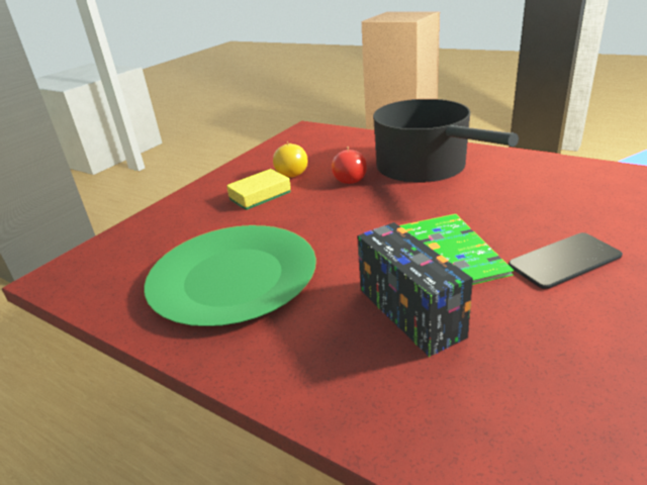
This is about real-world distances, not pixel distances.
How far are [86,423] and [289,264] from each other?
3.359ft

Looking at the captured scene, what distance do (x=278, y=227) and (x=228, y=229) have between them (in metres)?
0.090

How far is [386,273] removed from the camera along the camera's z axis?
65.9 centimetres

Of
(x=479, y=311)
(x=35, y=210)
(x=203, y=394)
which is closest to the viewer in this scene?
(x=203, y=394)

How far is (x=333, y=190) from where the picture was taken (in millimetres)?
1050

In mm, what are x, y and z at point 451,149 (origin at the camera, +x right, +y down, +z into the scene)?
(255, -187, 1014)

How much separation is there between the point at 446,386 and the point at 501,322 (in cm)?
13.8

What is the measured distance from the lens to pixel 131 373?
1.619 metres

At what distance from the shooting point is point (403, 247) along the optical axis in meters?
0.668

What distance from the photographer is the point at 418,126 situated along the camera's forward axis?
1.177 meters

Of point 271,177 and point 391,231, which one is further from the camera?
point 271,177

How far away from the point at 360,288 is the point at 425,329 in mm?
158

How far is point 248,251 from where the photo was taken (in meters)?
0.871

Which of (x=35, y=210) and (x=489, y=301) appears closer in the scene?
(x=489, y=301)

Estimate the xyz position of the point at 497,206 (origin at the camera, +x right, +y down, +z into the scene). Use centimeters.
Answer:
(32.0, -6.6, 93.2)

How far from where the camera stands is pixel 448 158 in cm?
102.2

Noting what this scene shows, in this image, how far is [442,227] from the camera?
0.868m
